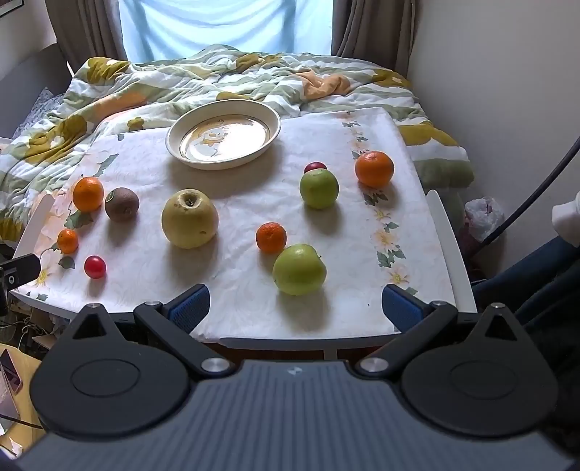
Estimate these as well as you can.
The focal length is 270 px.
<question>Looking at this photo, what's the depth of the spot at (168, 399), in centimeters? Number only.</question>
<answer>4</answer>
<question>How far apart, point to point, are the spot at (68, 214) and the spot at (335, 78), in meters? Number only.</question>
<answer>0.98</answer>
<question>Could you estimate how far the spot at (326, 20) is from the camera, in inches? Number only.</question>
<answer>49</answer>
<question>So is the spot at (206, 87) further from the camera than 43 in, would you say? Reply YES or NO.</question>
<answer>NO.</answer>
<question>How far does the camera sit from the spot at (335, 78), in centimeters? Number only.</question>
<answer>94</answer>
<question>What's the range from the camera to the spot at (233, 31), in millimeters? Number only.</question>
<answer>1265</answer>
